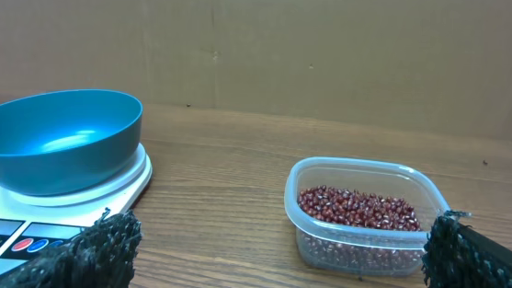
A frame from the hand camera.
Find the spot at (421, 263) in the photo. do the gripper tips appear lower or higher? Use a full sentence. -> The gripper tips are higher in the photo.
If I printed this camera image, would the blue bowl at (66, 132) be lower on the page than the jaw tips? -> No.
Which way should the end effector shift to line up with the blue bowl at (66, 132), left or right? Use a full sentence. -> For alignment with the blue bowl at (66, 132), the direction of travel is left.
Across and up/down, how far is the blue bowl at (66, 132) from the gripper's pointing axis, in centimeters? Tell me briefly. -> Move the gripper 29.7 cm left and 10.8 cm down.
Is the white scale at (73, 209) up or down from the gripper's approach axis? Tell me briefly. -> You'd move down.
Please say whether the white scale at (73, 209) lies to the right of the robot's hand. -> no
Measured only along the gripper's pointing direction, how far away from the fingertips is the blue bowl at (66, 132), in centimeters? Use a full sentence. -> For the fingertips to be even with the blue bowl at (66, 132), the arm must advance 28.1 cm.
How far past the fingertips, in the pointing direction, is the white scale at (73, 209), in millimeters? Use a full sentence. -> The approach depth from the fingertips to the white scale at (73, 209) is about 172 mm.
